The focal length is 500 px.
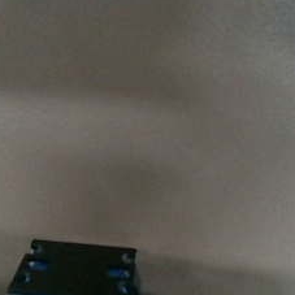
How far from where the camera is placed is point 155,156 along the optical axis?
0.464 ft

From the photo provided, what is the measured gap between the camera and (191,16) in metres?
0.129

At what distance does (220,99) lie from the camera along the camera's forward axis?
13.6 cm

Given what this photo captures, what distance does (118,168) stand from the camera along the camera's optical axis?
143mm

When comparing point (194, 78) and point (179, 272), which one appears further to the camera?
point (179, 272)

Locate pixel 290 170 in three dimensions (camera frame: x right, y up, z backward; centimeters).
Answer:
(4.0, -0.7, -14.3)

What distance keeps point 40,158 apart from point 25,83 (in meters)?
0.021

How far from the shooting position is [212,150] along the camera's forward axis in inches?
5.55

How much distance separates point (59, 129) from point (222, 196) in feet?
0.166

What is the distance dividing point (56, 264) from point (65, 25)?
6.5cm

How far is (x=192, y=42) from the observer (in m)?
0.131

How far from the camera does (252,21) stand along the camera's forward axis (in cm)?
12.9

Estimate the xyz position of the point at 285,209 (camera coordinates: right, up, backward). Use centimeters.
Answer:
(4.0, -1.8, -14.7)

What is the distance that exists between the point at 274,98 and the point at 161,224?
0.159 feet

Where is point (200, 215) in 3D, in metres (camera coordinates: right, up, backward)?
(0.016, -0.020, -0.148)

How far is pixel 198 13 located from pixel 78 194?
0.060 m

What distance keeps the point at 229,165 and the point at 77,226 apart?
4.8 cm

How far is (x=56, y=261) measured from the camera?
0.141m

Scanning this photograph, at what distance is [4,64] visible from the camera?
0.133 m
